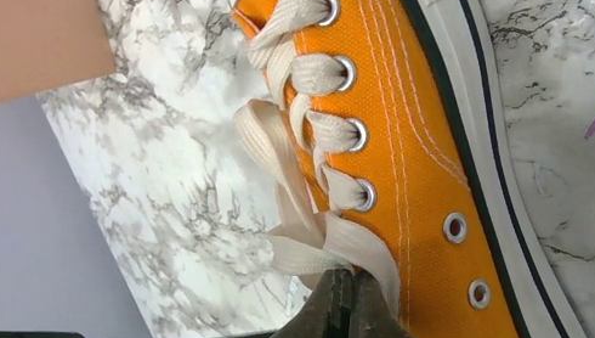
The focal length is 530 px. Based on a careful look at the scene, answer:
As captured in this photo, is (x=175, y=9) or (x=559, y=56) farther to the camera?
(x=175, y=9)

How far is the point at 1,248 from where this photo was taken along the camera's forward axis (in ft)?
2.289

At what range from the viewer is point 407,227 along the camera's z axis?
5.39 inches

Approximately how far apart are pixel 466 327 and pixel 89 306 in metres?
0.703

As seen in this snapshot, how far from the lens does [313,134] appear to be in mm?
152

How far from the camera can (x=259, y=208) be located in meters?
0.320

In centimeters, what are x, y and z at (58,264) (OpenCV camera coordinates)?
(-30.8, 12.6, 72.6)

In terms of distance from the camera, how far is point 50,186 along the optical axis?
2.389 feet

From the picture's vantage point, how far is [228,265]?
39.7 cm

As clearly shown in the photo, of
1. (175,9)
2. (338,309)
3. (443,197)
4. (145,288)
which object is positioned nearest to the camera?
(338,309)

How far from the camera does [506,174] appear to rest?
15.9 centimetres

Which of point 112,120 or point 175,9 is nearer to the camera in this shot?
point 175,9

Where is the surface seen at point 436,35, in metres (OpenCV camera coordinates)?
(0.037, -0.035, 0.139)

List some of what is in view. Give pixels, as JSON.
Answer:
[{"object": "lace crossing", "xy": [323, 244]}]

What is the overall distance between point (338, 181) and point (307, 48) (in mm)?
37

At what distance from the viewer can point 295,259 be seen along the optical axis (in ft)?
0.498

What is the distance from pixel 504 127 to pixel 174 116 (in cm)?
25.6

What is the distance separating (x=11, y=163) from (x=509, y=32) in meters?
0.696
